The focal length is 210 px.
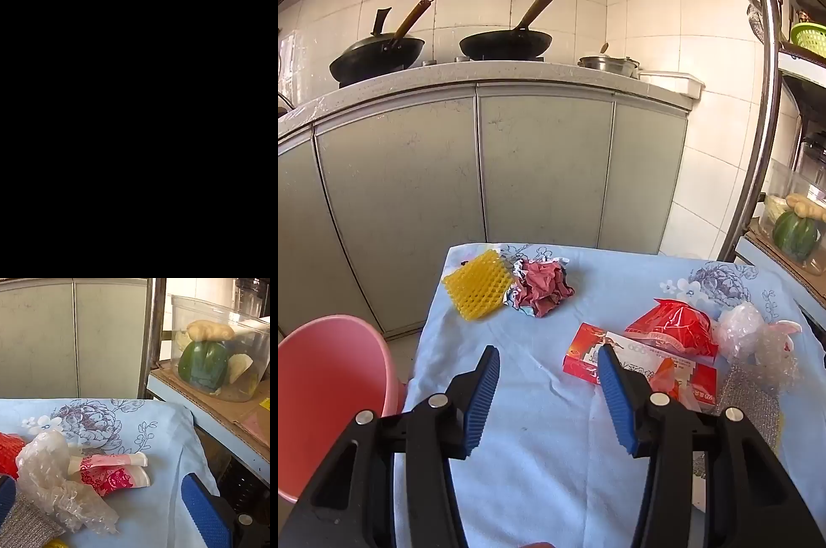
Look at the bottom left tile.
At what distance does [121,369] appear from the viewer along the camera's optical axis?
98.5cm

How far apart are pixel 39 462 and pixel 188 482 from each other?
12.4cm

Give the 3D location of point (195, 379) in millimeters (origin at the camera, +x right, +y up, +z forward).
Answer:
(106, 58, 343)

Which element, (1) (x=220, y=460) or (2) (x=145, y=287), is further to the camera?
(2) (x=145, y=287)

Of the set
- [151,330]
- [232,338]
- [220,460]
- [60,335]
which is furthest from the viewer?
[60,335]

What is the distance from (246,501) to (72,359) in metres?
0.839

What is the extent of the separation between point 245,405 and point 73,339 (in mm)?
671

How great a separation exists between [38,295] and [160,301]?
1.616 ft

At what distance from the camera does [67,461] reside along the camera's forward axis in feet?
0.659

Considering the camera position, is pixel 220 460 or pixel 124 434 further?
pixel 220 460

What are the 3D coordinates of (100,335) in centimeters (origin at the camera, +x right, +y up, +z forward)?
(-13.8, 33.1, 82.2)

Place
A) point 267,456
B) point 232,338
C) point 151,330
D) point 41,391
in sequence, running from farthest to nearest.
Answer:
point 41,391, point 151,330, point 232,338, point 267,456

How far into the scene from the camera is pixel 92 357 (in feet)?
2.810

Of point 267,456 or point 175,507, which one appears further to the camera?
point 267,456

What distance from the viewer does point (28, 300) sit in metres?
0.575

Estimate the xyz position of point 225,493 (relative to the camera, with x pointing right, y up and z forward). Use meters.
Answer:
(0.309, -0.259, 0.604)

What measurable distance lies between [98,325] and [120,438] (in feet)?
2.139

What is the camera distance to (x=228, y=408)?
31.9 cm

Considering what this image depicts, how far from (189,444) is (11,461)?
232mm

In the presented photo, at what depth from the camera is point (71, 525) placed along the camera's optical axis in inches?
6.32

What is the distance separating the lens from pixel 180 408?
0.344 m

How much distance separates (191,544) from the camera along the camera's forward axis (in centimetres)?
16.9

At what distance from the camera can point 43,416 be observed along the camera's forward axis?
307 millimetres
